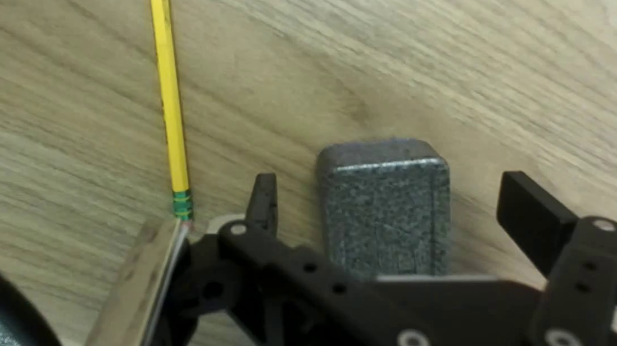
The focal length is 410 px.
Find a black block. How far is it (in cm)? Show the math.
Position in the image: (388, 216)
Edge pixels: (319, 209), (449, 205)
Size in pixels = √((449 − 319)² + (209 − 205)²) = 130 px
True size ≈ 5.5 cm
Distance from the camera = focal length × true size / size in pixels = 410 × 5.5 / 130 = 17.3 cm
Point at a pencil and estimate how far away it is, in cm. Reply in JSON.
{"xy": [168, 82], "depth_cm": 18.0}
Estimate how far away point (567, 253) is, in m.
0.10
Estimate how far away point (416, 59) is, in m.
0.18
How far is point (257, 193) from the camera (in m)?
0.14
